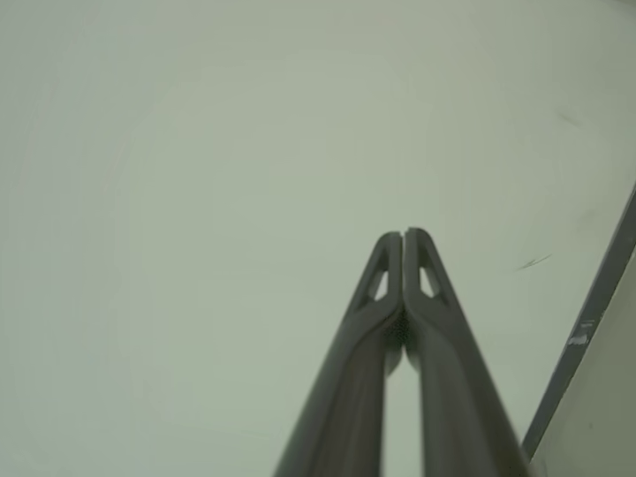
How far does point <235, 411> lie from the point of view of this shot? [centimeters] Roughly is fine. About 89 centimeters from the camera.
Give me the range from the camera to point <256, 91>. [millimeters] Close to 503 millimeters.
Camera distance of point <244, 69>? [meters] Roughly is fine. Looks like 0.49 meters.
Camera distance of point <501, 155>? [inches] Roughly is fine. Depth: 22 inches.
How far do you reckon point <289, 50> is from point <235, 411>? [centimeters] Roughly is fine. The distance is about 68 centimeters.
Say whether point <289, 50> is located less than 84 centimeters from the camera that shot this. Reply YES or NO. YES.
